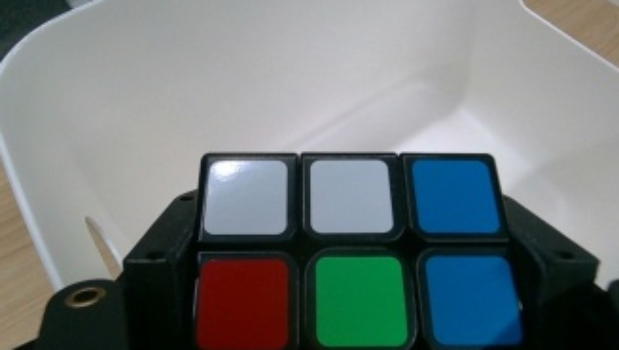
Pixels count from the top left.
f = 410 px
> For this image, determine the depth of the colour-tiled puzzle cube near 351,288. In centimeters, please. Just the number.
8
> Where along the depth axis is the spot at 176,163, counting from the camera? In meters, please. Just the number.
0.23
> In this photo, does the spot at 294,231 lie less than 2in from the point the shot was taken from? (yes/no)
No.
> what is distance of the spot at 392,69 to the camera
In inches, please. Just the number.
12
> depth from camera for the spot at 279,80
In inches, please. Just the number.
9
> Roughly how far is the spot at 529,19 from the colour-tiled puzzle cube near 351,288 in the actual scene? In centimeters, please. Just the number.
23
